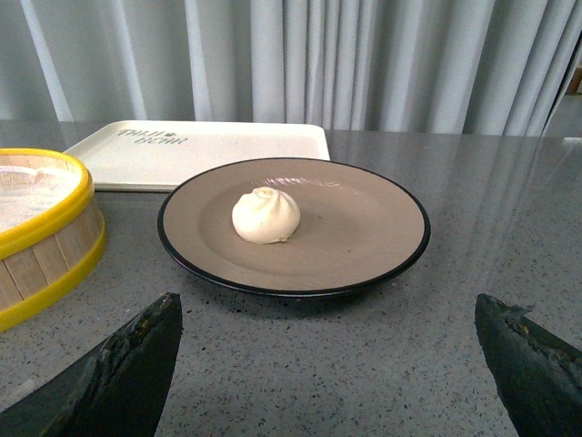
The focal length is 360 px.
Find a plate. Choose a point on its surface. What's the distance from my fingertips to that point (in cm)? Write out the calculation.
Where the fingertips would meet: pixel (319, 304), depth ≈ 10.0 cm
Plate: pixel (382, 228), depth ≈ 31.4 cm
Forward = object depth - fingertip depth = 31.4 - 10.0 = 21.4 cm
Right of the fingertips ≈ 7.1 cm
Down from the fingertips ≈ -1.7 cm
Total distance = sqrt(forward^2 + right^2 + down^2) = sqrt(21.4^2 + 7.1^2 + (-1.7)^2) = 22.6 cm
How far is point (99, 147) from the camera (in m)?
0.59
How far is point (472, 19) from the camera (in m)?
0.58
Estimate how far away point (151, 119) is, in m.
0.70
